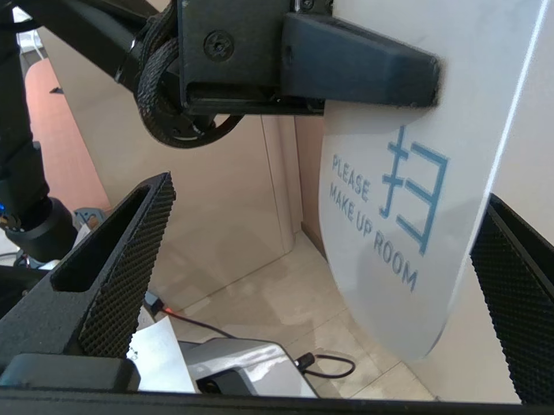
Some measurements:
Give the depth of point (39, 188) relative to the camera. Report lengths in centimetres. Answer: 54.0 centimetres
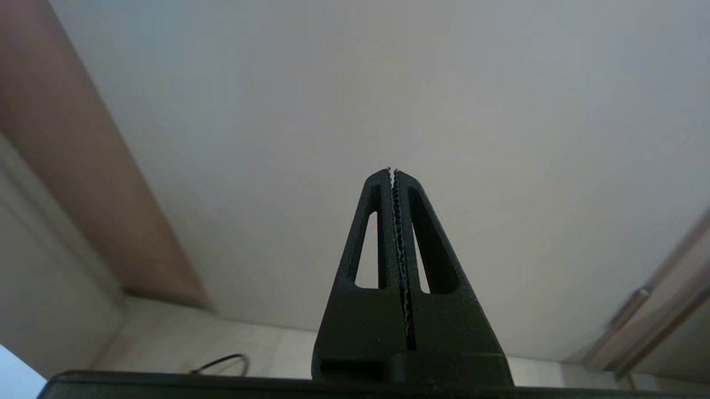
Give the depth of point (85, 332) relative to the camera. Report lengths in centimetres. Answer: 85.1 centimetres
